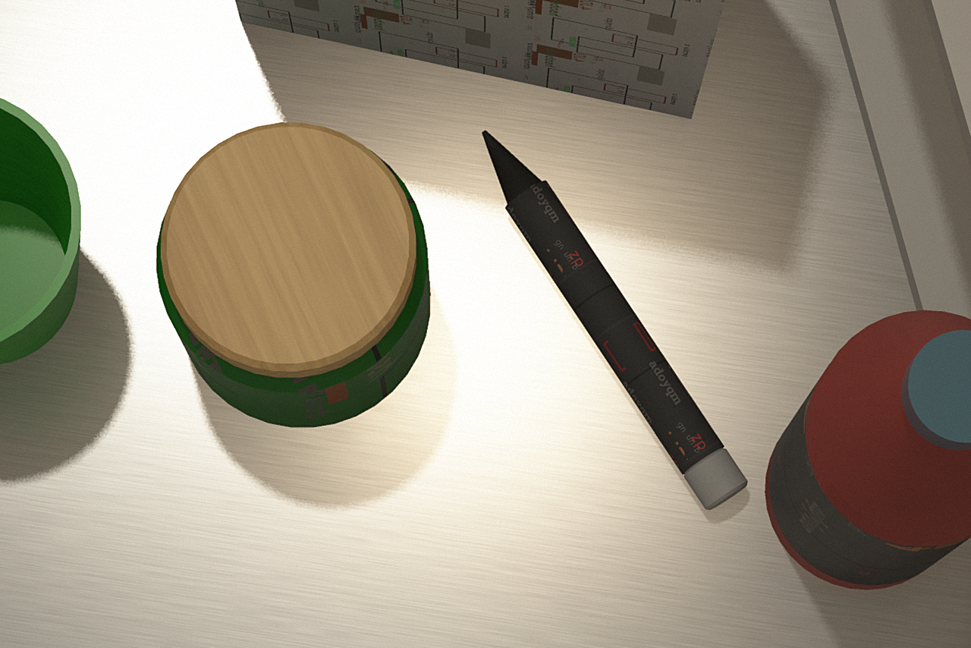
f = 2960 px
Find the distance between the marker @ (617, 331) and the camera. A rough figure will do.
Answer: 38 in
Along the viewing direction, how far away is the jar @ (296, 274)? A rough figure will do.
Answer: 35 in
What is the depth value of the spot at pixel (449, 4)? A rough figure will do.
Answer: 37 in
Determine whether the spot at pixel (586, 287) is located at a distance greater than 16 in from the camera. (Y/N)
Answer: Y
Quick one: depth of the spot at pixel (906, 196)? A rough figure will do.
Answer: 39 in
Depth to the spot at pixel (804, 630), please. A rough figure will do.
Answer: 38 in
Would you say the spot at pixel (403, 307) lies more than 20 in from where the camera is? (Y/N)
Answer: Y
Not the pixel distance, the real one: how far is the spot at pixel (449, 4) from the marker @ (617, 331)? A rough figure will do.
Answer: 5 in
